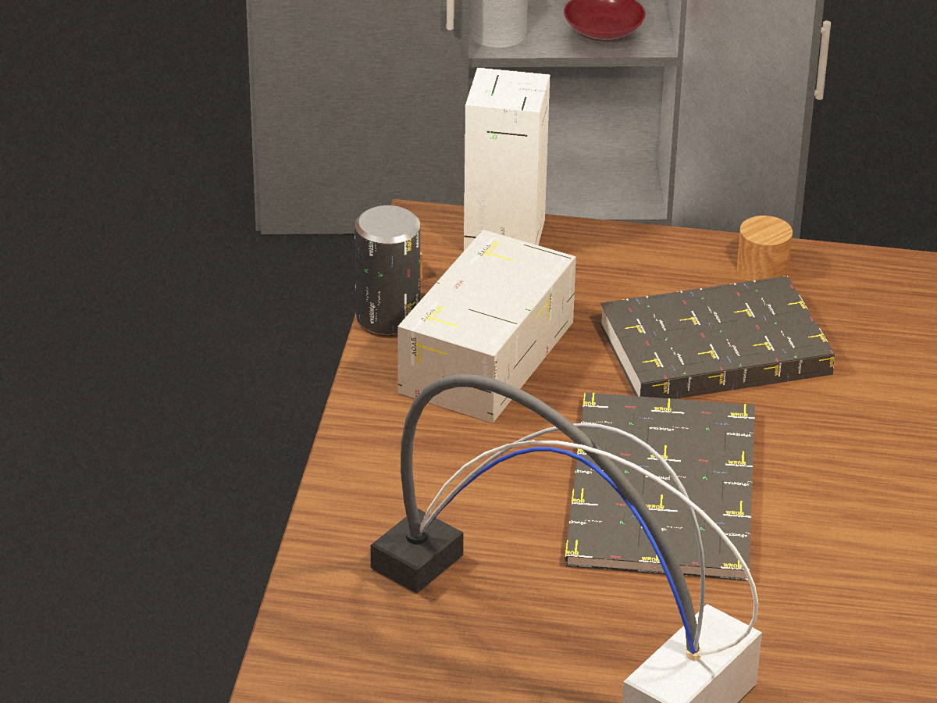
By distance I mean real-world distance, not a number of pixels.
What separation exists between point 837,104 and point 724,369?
76.69 inches

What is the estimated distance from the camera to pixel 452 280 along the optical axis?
8.889 feet

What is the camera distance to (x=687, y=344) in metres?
2.725

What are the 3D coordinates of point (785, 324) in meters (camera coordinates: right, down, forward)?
(0.323, -0.027, 2.755)

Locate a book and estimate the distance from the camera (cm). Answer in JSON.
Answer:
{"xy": [700, 462], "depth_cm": 259.6}

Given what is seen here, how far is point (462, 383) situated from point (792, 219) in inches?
65.73

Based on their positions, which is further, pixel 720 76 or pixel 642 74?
pixel 642 74

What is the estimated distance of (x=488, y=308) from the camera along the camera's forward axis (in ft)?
8.766

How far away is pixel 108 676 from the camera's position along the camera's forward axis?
3432mm

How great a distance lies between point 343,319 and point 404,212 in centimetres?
132.1

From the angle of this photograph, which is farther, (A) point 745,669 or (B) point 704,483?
(B) point 704,483

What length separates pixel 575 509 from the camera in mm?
2539

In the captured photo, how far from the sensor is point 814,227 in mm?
4259

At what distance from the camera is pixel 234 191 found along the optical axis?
14.177 ft

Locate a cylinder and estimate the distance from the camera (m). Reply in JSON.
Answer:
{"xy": [764, 248], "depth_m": 2.828}

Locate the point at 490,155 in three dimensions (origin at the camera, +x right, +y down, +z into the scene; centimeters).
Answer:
(2.3, -20.4, 281.9)

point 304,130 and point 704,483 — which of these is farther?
point 304,130

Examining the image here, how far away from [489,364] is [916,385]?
1.450ft

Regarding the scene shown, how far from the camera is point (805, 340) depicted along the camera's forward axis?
2734mm
